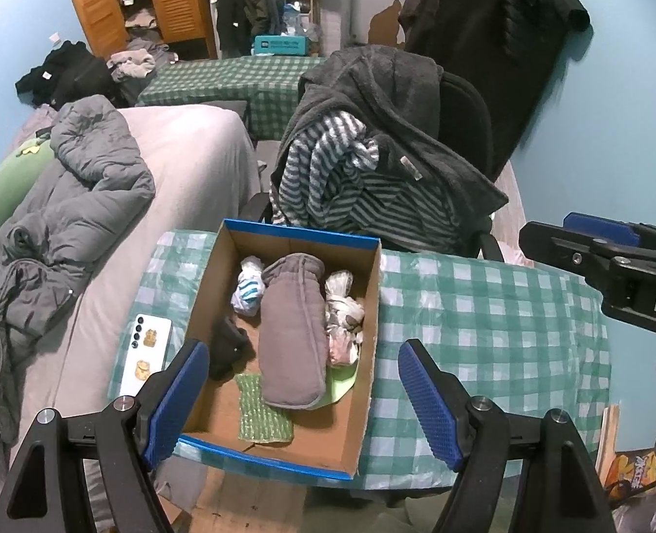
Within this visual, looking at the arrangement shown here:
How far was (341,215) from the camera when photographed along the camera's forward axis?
672mm

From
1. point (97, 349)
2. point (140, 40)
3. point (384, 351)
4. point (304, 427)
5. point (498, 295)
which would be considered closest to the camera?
point (304, 427)

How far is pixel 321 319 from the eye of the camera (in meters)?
0.398

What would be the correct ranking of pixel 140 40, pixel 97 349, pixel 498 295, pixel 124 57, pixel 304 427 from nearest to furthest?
1. pixel 304 427
2. pixel 498 295
3. pixel 97 349
4. pixel 124 57
5. pixel 140 40

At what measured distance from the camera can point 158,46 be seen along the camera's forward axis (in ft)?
4.832

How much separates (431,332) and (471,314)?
8.5cm

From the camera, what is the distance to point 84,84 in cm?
103.6

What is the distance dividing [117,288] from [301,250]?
0.642 meters

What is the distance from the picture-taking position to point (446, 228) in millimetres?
698

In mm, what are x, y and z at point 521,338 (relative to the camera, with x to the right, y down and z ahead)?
(356, 131, 454)

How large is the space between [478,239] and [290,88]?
3.956 ft

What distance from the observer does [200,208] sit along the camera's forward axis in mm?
970

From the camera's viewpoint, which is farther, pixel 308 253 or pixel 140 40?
pixel 140 40

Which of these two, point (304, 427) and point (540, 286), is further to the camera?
point (540, 286)

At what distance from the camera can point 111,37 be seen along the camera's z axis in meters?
1.345

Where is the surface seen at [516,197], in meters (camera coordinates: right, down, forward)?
(0.768, -0.270, 1.015)

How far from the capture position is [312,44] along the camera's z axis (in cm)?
167.9

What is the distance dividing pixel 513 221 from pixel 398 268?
83.8 centimetres

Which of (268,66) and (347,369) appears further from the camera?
(268,66)

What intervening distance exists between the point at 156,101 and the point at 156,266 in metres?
1.506

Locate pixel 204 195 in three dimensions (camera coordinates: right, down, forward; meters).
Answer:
(-0.440, -0.256, 0.987)

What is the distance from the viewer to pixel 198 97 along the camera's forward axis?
1373 mm

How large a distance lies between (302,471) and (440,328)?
12.22 inches
